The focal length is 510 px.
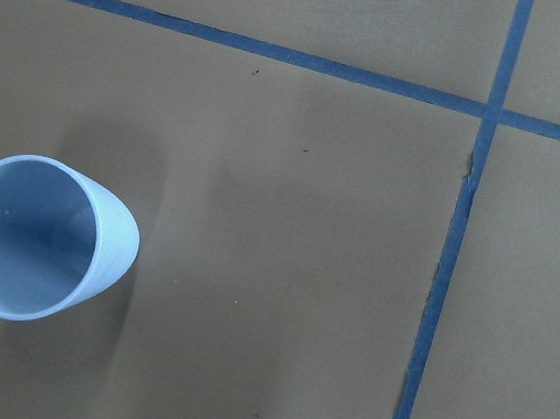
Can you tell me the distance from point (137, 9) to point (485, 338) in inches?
12.57

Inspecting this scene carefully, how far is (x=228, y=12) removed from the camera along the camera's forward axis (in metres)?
0.351

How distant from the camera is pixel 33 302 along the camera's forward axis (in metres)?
0.263

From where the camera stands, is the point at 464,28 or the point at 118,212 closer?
the point at 118,212

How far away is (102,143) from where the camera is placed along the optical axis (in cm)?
34.5

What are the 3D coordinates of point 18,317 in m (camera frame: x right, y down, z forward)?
(-0.123, 0.051, 0.235)

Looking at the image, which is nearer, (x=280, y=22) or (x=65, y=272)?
(x=65, y=272)

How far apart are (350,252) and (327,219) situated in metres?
0.026

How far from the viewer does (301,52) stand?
34.7 centimetres

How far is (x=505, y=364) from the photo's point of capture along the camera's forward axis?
0.330 metres

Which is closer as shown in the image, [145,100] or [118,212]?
[118,212]

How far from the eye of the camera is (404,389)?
0.330 m

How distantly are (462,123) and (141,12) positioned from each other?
0.231m

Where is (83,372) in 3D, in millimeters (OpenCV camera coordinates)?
(-130, 108, 334)

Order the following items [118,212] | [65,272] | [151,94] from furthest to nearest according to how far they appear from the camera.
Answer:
[151,94], [65,272], [118,212]

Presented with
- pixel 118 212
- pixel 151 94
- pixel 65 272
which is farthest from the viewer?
pixel 151 94

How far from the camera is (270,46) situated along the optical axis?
1.141ft

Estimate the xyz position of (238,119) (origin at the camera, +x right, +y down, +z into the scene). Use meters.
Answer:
(-0.028, -0.061, 0.344)

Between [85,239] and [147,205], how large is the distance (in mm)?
47

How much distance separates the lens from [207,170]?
0.342 m

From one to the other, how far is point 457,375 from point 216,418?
15.5 centimetres

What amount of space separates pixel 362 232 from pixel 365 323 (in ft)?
0.191

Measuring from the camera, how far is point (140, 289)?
0.337 metres
